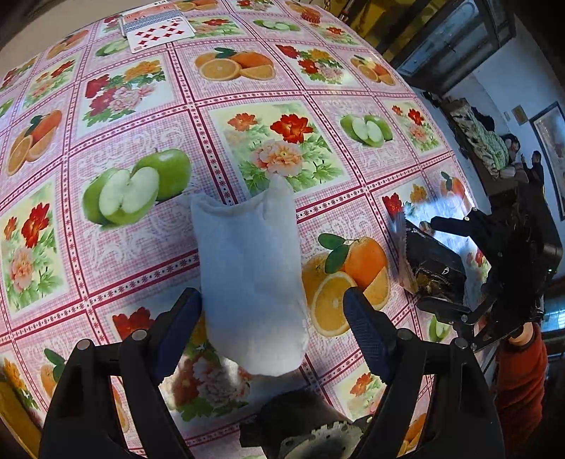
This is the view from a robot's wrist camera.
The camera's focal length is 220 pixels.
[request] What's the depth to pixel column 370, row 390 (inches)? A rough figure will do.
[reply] Roughly 6 inches.
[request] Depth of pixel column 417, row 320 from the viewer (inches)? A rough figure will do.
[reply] Somewhere near 7 inches.
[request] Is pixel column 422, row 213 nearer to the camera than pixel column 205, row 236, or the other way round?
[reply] Pixel column 205, row 236 sits closer.
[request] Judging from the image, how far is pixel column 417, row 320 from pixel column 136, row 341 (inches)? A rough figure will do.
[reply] Roughly 9 inches in a straight line.
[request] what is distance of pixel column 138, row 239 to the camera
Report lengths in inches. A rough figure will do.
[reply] That's 5 inches.
